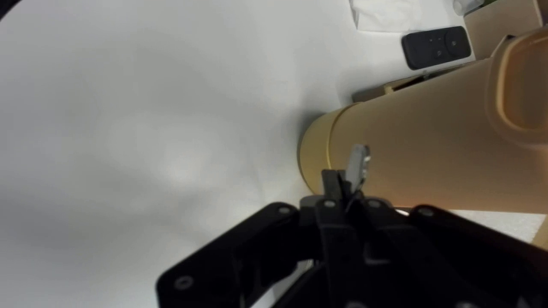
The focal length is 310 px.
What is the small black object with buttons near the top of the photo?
It looks like a remote control.

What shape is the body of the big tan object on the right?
It is roughly cylindrical, with a rounded end.

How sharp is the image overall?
Somewhat soft and slightly blurry

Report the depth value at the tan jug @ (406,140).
about 19.3 cm

